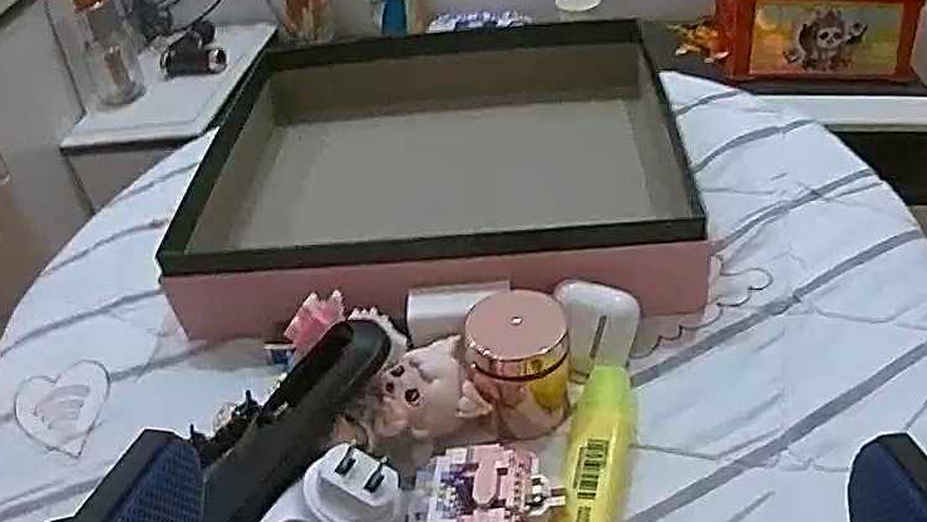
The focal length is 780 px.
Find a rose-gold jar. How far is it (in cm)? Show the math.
Position in the image: (518, 333)
Edges: (468, 364), (566, 364)
Size in pixels = 566 - 468 = 98 px
True size ≈ 4.1 cm
Distance from the camera = focal length · true size / size in pixels = 780 · 4.1 / 98 = 32.6 cm
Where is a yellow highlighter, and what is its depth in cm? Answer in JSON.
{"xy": [601, 428], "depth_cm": 32.3}
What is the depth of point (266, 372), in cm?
38.1
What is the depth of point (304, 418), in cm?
29.4
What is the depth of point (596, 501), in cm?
29.7
